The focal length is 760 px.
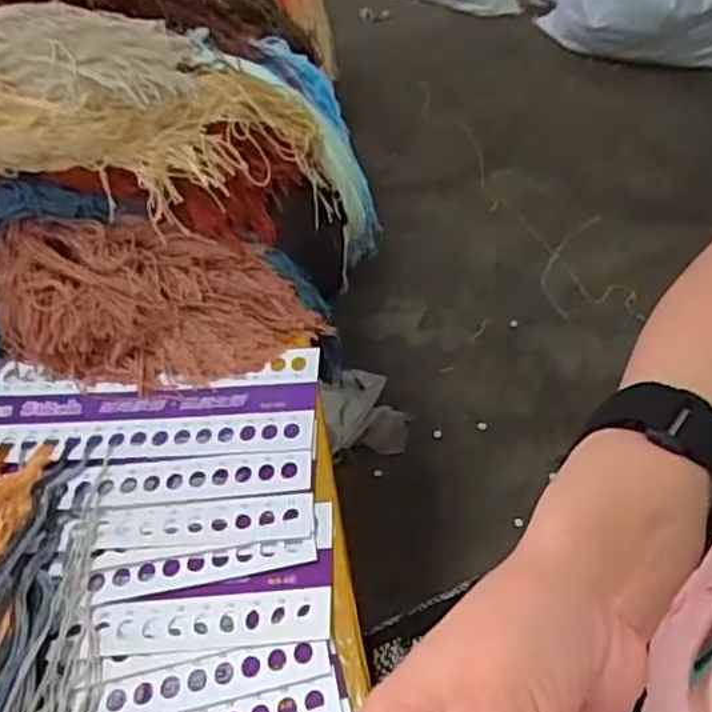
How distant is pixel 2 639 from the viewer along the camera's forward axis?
1.211 ft

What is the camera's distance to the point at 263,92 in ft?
1.687

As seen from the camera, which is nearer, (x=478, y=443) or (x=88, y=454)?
(x=88, y=454)

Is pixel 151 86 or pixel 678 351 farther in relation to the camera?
pixel 151 86

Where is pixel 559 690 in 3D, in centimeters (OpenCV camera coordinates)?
(5.3, 8.8, 18.3)

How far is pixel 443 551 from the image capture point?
1.010m

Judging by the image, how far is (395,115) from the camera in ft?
4.877

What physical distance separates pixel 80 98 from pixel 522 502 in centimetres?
79.0

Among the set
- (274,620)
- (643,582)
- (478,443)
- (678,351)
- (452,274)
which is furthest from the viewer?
(452,274)

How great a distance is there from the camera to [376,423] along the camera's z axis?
3.706 ft

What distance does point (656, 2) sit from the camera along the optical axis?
1.738m

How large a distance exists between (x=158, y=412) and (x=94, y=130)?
160 millimetres

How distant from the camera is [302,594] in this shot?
15.12 inches

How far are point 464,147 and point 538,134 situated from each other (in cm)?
14.2

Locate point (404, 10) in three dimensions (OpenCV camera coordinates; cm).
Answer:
(10.5, -64.9, 159.6)

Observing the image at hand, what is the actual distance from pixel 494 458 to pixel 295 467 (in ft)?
2.315

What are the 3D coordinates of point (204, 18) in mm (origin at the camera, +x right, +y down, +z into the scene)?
(-98, -220, 567)

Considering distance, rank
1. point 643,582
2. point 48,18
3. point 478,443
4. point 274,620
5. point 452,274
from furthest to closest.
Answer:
point 452,274 > point 478,443 > point 48,18 > point 274,620 > point 643,582

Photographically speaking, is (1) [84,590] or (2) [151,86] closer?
(1) [84,590]

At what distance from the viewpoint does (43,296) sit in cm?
48.3

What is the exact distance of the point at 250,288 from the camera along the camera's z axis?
19.65 inches

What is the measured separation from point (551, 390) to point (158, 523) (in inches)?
34.19

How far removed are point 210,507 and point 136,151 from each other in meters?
0.209
